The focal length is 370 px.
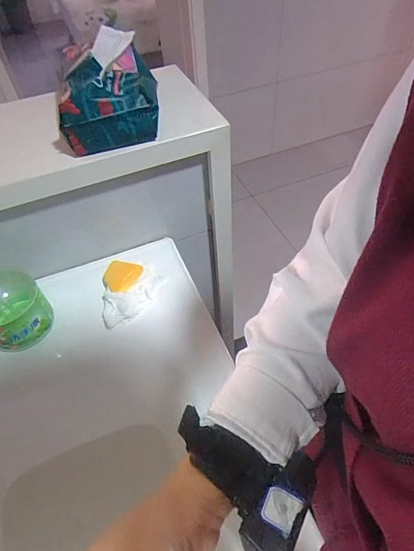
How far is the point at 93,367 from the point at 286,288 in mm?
316

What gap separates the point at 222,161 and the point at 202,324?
23.3cm

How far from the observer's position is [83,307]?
54.4 centimetres

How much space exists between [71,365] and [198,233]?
289 mm

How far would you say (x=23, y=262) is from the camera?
536 millimetres

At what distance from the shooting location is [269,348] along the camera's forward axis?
0.282 metres

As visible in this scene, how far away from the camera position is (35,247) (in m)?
0.527

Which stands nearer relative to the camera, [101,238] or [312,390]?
[312,390]

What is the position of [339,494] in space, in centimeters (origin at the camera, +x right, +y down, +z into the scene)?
(10.6, 17.5, 29.5)

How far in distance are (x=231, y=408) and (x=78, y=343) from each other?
0.320 meters

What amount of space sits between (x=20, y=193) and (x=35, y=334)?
0.588 ft

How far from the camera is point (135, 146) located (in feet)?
1.509

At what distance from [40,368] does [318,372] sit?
0.368 m

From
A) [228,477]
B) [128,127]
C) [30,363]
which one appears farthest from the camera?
[30,363]

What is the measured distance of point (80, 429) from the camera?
1.645 ft

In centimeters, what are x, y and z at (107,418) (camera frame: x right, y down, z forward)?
(-13.7, 19.7, 51.0)

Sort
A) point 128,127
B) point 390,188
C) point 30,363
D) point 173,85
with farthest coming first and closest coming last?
1. point 173,85
2. point 30,363
3. point 128,127
4. point 390,188

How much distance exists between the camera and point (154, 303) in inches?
20.37

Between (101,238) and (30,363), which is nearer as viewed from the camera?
(30,363)

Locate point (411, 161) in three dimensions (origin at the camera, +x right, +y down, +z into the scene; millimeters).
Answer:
(98, -54, 176)

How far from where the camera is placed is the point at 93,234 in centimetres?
55.1

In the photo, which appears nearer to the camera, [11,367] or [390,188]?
[390,188]

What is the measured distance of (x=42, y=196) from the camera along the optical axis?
0.458 metres
